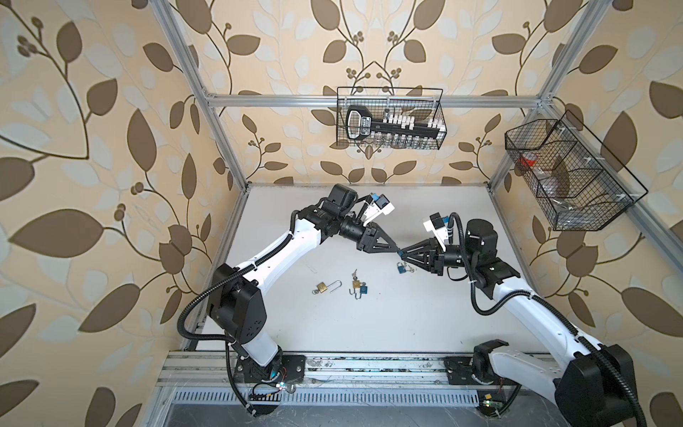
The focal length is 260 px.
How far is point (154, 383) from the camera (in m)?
0.734
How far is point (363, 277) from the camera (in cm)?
94.4
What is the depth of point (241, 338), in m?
0.451
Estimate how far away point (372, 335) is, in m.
0.821
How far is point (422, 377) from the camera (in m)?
0.743
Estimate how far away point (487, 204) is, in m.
1.172
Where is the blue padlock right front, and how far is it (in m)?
(401, 269), 0.953 m
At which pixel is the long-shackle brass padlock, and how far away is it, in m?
(321, 287), 0.910 m
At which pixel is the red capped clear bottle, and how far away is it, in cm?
(528, 159), 89.1 cm
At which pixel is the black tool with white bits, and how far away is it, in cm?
(361, 125), 86.3 cm
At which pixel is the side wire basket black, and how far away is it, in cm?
(579, 185), 74.0 cm
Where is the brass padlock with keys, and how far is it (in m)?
(356, 283), 0.917 m
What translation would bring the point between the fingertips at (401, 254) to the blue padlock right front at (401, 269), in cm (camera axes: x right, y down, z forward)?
4.6, 9.7, 25.1
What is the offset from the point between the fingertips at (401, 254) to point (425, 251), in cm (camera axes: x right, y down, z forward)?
5.3, -1.5, -4.5
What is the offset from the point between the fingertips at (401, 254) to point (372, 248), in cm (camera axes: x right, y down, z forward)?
-8.1, -2.1, -4.1
